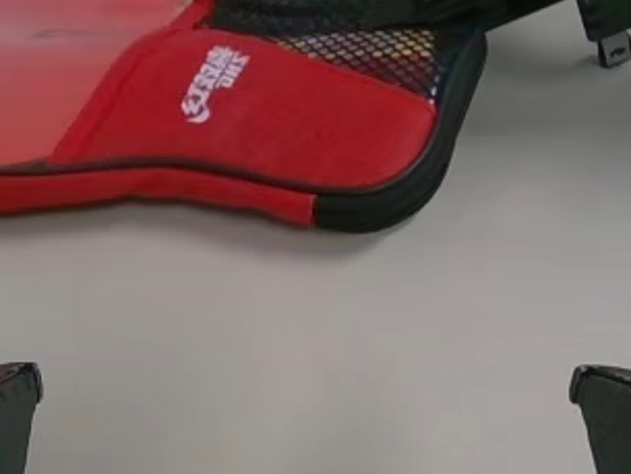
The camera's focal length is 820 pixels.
Which lies at the greater depth: point [65, 11] or point [305, 315]?
Point [65, 11]
Depth ordering question: point [483, 50] in front of point [50, 166] relative to the camera?
No
Let me know the depth of point [83, 241].
About 25.4 cm
does point [77, 185] exceed 60 cm in distance from the camera
No
Determine whether point [207, 164] is located at a distance greater than 18 cm from the camera.
Yes
